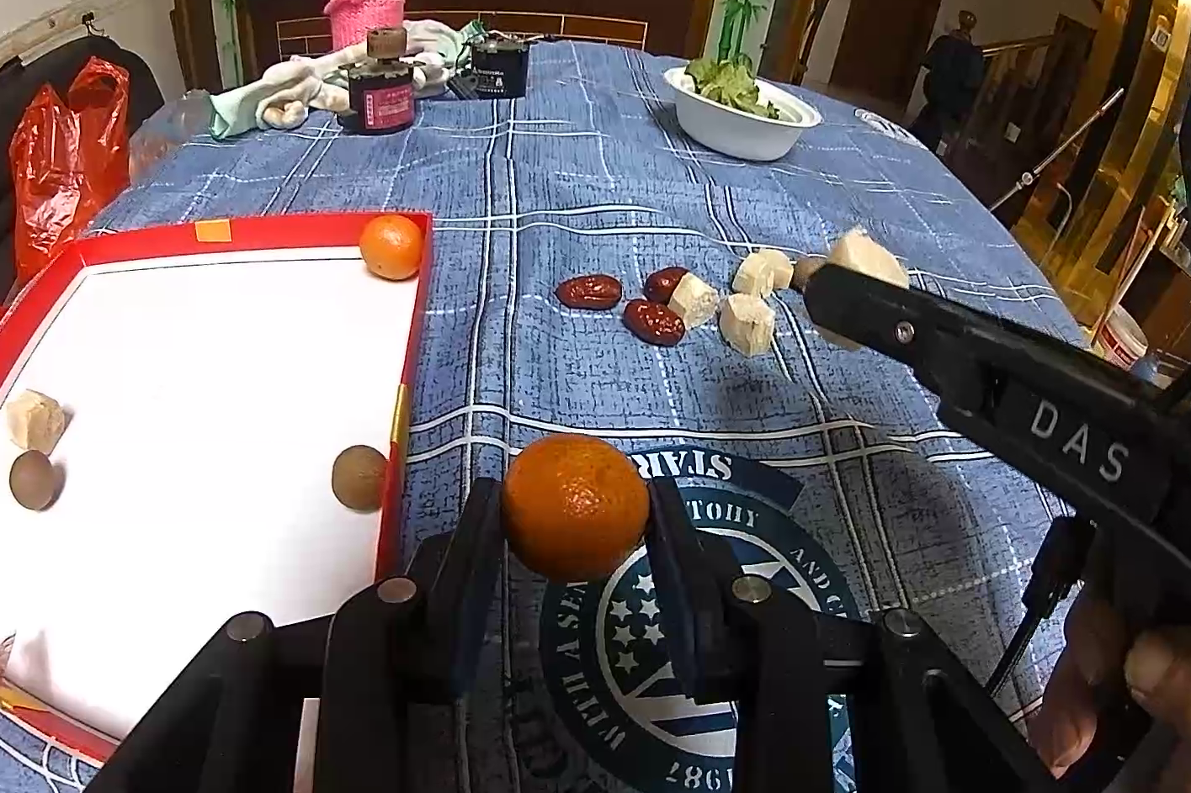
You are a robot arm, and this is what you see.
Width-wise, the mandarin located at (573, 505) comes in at three centimetres.
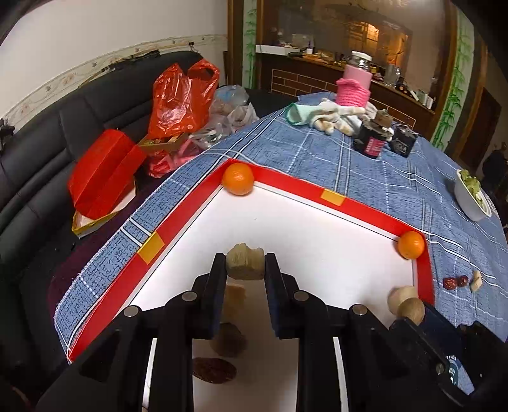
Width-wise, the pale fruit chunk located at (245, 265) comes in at two centimetres.
